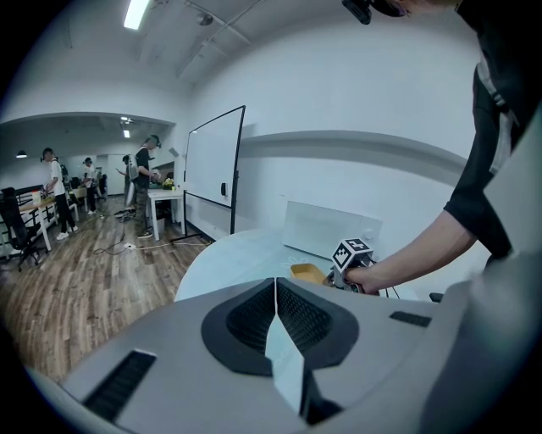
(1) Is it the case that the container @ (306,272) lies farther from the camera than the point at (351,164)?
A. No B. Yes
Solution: A
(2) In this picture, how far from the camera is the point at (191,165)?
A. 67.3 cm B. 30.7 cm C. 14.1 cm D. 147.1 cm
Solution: D
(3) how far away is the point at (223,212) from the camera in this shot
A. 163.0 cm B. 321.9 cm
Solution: A
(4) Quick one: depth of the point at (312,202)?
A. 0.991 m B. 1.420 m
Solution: A
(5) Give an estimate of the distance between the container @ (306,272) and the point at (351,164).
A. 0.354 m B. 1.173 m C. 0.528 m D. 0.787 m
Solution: D
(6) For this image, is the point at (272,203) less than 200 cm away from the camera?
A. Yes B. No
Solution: A
